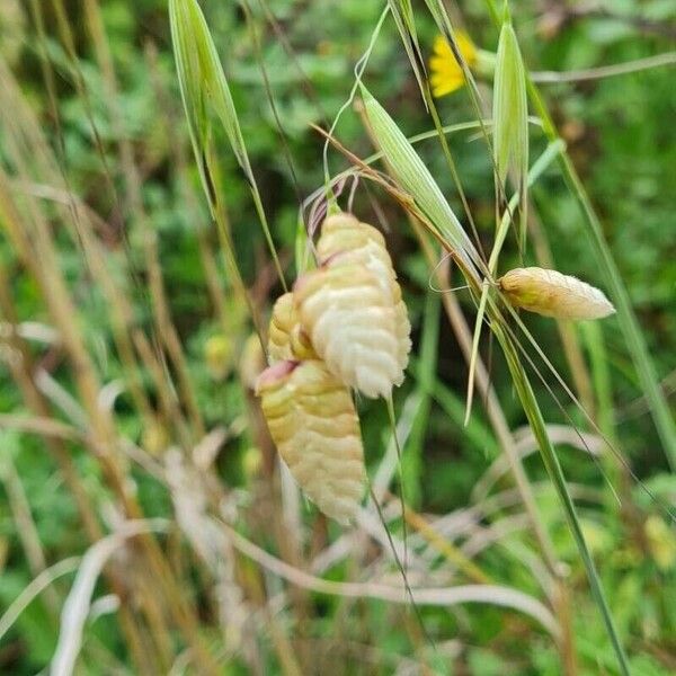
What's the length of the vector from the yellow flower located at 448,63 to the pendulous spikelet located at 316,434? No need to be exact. 11 centimetres.
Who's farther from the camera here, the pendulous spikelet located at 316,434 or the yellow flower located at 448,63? The yellow flower.
